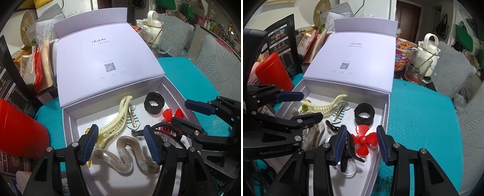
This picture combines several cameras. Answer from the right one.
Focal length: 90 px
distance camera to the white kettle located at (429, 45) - 9.0 in
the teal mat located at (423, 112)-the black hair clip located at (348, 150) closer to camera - the black hair clip
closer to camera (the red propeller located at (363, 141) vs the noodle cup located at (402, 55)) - the red propeller
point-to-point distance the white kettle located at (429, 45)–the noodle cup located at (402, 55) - 5.2 in
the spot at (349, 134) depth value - 5.5 in
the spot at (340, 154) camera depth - 3.0 in
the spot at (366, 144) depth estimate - 5.5 in
